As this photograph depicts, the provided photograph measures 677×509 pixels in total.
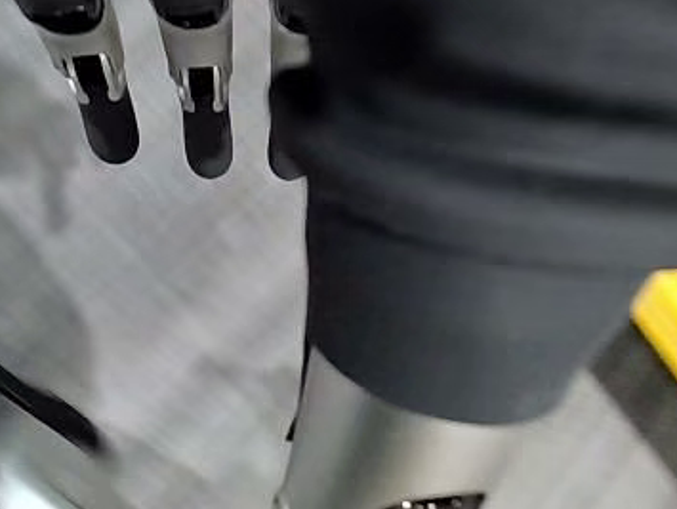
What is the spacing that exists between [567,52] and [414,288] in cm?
2.5

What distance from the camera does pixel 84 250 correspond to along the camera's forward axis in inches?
21.62

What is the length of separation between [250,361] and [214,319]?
5.9 cm

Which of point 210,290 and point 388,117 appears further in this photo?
point 210,290

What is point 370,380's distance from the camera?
0.069 meters

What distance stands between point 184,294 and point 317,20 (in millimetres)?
546

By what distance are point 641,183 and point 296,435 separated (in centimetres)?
5.6

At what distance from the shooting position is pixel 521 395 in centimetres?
6.7

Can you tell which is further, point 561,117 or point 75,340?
point 75,340

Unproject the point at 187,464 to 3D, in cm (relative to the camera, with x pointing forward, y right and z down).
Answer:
(55.1, -15.2, 21.1)

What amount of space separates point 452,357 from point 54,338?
0.545m

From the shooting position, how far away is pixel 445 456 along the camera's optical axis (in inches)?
2.74

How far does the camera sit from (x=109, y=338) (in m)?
0.544

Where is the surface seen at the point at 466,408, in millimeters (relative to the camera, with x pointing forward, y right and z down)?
(67, 15, 18)

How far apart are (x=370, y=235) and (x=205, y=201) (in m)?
0.561

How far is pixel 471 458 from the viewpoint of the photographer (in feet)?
0.232

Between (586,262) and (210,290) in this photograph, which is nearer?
(586,262)

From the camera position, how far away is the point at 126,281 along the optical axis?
0.560m

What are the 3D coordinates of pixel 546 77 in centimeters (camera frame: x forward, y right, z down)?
(5.2, 1.7, -1.5)

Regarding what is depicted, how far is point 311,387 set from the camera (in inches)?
3.09

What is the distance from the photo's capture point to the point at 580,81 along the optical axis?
0.052 meters
